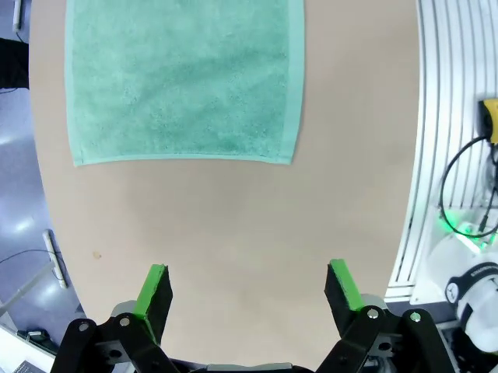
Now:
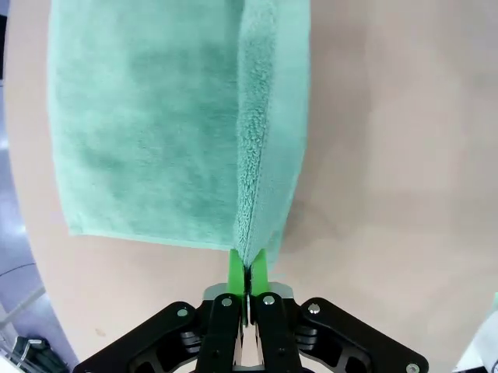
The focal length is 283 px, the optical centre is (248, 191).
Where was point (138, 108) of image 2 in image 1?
[125, 69]
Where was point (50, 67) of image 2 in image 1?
[63, 49]
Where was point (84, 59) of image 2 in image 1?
[88, 42]
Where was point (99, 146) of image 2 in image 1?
[99, 97]
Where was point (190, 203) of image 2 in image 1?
[158, 127]
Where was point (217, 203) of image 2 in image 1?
[175, 124]
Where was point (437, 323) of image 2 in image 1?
[353, 217]
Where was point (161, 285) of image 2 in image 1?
[140, 194]
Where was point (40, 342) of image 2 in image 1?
[40, 333]
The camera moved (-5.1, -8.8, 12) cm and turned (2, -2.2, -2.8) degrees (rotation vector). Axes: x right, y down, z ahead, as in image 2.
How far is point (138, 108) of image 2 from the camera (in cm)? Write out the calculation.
Match in image 1: (125, 69)
Lens distortion: too large to triangulate
Estimated depth ≈ 21.9 cm
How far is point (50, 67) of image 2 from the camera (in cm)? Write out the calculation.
Match in image 1: (63, 49)
Lens distortion: too large to triangulate
Estimated depth ≈ 22.5 cm
